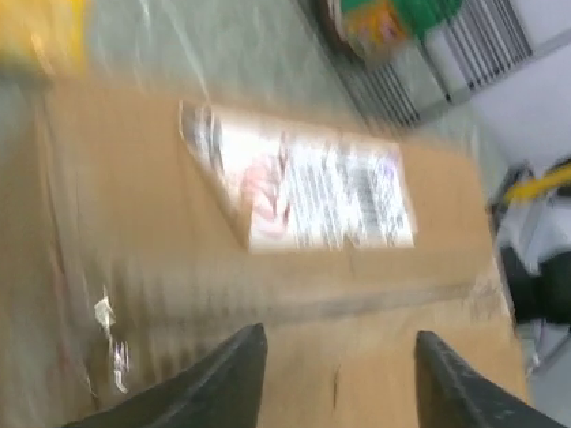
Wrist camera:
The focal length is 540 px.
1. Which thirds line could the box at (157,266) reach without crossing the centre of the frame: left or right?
left
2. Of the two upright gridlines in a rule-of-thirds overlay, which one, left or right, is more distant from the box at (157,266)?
right
